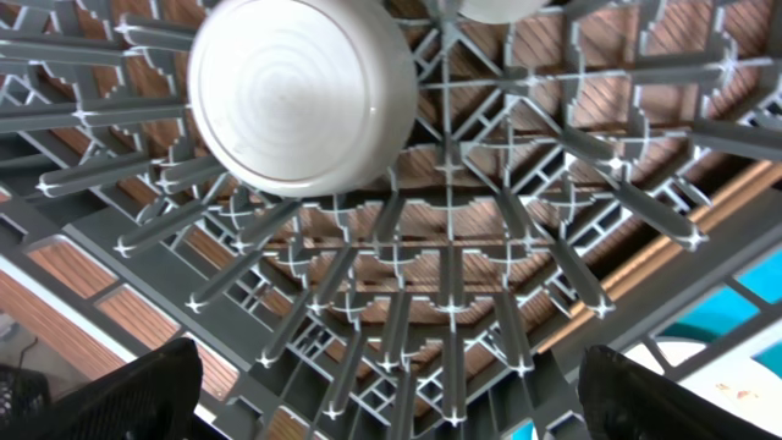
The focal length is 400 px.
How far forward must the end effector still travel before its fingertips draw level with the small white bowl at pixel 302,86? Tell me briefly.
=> Close to 11.6 cm.
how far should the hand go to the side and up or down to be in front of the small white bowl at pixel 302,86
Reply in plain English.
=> Needs 4.0 cm left and 4.8 cm up to point at the small white bowl at pixel 302,86.
